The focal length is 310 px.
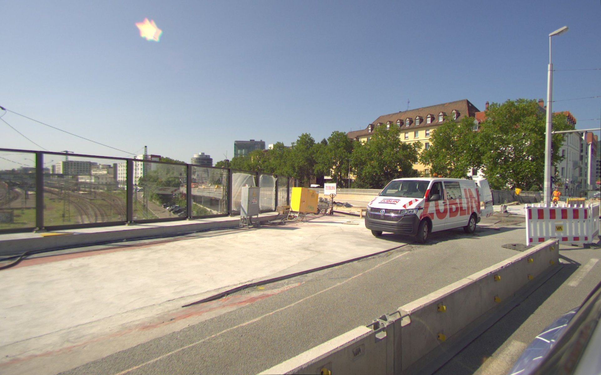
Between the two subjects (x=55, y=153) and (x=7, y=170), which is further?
(x=55, y=153)

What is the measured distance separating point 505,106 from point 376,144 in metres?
25.9

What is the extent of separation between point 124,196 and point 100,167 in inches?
39.7

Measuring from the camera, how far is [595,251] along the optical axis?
745 cm

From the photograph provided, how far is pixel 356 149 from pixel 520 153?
3500 cm

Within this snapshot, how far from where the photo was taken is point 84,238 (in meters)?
7.32

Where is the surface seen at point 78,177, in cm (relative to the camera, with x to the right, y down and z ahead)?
(-551, -17, 784)

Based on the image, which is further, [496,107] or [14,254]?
[496,107]

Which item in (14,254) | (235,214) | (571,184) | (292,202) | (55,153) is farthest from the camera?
(571,184)

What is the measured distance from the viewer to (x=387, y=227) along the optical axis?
9115 mm

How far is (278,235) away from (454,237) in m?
5.77

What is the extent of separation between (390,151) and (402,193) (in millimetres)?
61252

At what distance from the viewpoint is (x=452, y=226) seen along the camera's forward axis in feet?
33.4

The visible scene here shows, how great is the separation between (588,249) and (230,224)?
1027 cm

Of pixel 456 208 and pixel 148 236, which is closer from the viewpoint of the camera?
pixel 148 236

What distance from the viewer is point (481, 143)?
52.8 m

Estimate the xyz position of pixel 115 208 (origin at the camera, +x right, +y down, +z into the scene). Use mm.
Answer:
(-4948, 657, 8479)

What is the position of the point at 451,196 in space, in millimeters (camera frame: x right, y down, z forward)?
(5116, 401, 10263)

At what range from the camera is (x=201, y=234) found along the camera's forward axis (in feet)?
30.4

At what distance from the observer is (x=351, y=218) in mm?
16256

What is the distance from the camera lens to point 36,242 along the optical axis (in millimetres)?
6631

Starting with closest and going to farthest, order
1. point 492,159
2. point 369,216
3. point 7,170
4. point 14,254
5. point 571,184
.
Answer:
point 14,254
point 7,170
point 369,216
point 492,159
point 571,184

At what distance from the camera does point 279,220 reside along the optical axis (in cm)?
1354
